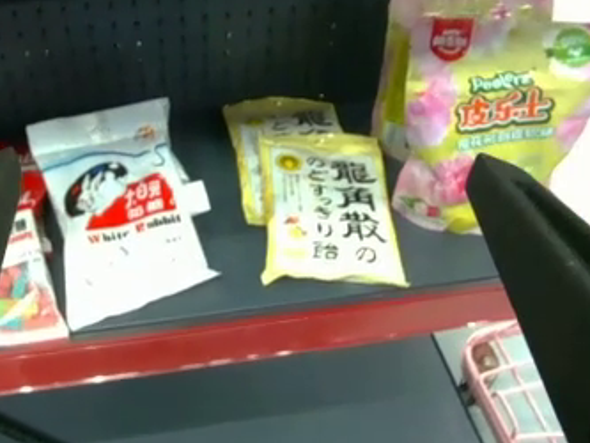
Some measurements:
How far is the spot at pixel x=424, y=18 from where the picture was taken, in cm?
About 50.7 cm.

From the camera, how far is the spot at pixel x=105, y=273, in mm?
Estimated at 494 mm.

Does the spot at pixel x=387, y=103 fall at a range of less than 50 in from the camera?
yes

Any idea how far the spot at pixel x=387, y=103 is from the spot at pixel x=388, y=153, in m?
Best guess: 0.066 m.

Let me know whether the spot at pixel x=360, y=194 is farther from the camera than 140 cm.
no

